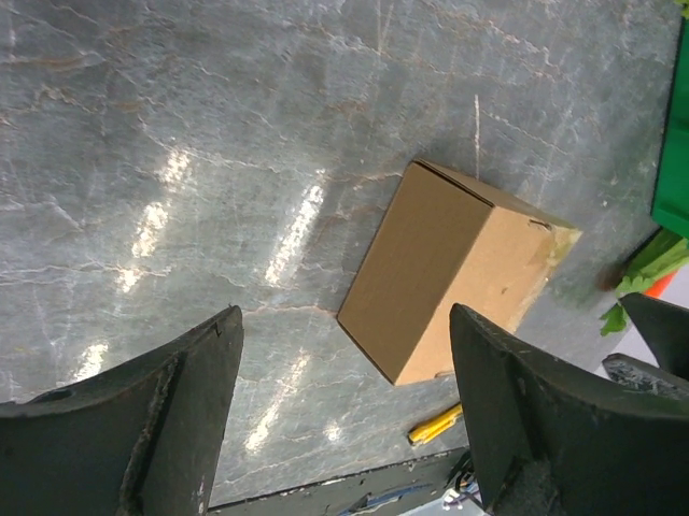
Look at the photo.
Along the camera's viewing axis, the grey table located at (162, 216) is 171 mm out.
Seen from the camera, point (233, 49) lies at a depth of 153 mm.
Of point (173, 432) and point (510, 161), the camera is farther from point (510, 161).
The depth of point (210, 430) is 113 mm.
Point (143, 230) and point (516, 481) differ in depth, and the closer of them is point (516, 481).
